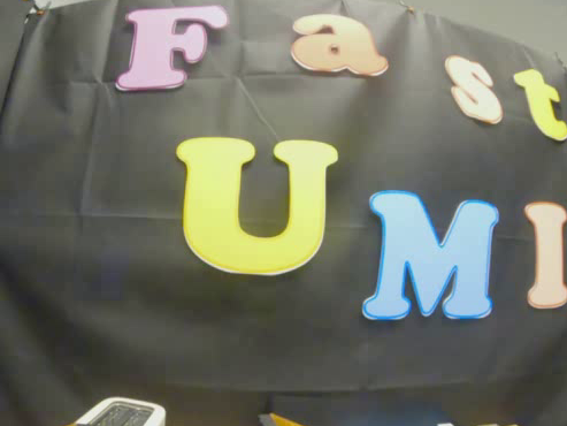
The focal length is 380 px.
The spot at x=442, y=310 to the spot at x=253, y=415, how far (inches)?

Somewhere around 20.2 in.

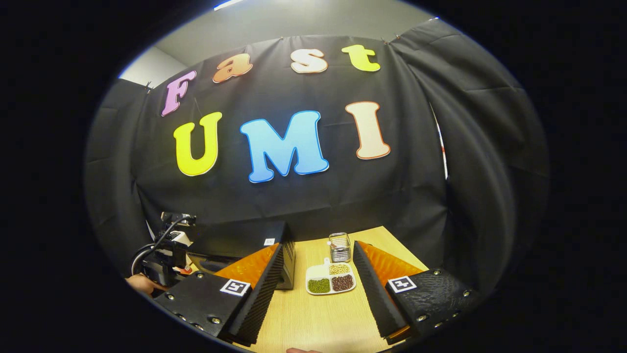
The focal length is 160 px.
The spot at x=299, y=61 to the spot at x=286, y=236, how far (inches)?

Somewhere around 36.5 in.

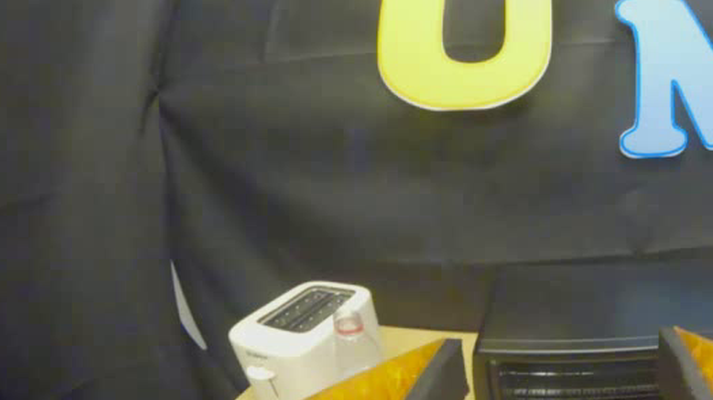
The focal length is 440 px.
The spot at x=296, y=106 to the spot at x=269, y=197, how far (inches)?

Somewhere around 7.9 in.

